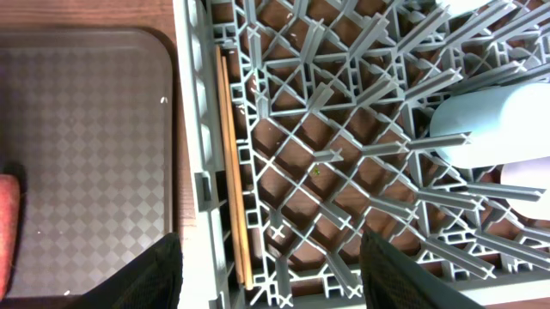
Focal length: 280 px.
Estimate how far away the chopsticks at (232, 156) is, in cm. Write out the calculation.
Real size ≈ 24.1 cm
Edges: (222, 55), (245, 288)
Apparent size = √((245 - 222)² + (288 - 55)²) = 234 px
Distance from the camera = focal length · real size / apparent size = 280 · 24.1 / 234 = 28.8 cm
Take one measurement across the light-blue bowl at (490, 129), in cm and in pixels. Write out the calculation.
Real size ≈ 6.6 cm
Edges: (487, 90), (496, 164)
Apparent size = √((496 - 487)² + (164 - 90)²) = 75 px
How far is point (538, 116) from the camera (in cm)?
20.5
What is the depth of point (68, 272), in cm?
29.5
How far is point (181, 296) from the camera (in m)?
0.30
